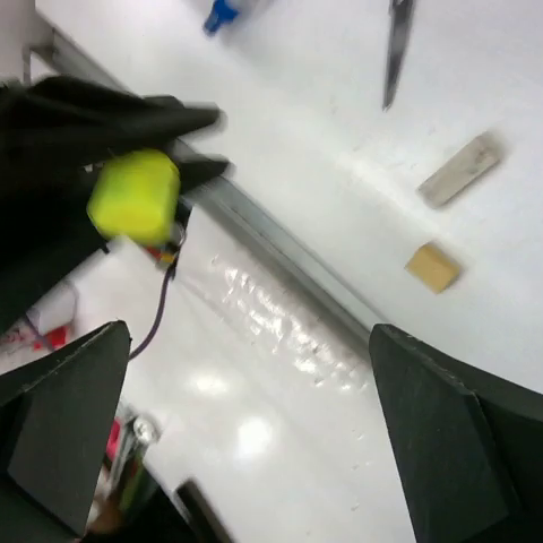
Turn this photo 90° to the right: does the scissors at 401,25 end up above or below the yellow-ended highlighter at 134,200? Below.
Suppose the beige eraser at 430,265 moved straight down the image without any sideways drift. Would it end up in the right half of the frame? Yes.
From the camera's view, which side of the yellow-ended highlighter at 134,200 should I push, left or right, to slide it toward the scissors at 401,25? Left.
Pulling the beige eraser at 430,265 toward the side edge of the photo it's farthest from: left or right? Left.
